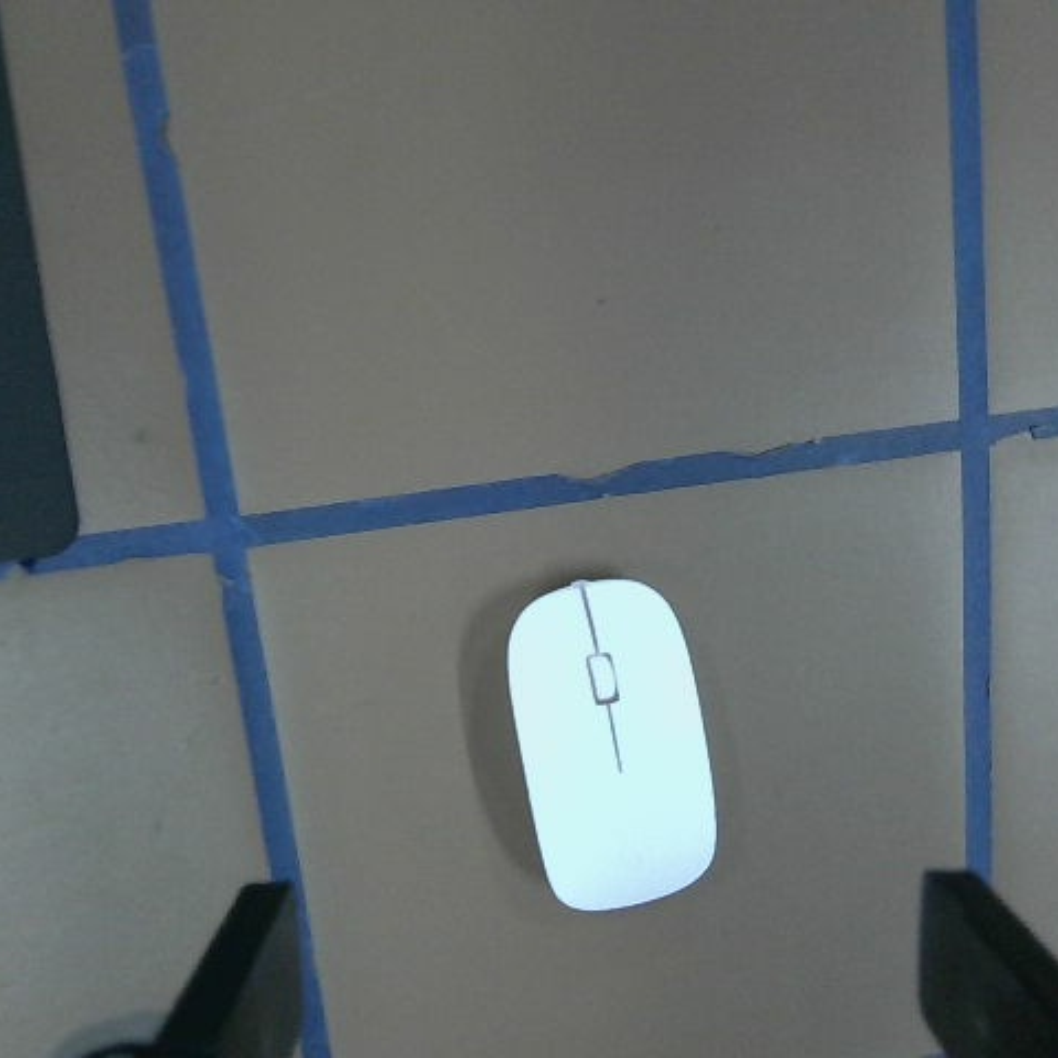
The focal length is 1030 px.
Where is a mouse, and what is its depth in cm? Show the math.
Position in the image: (607, 717)
Endpoints: (523, 759), (701, 725)
Size in the image = sqrt((701 - 523)^2 + (759 - 725)^2) = 181 px
Physical size: about 5.6 cm
Depth = focal length * physical size / size in the image = 1030 * 5.6 / 181 = 31.9 cm
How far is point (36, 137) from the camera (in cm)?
28.1
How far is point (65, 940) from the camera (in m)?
0.331
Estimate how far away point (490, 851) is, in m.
0.343
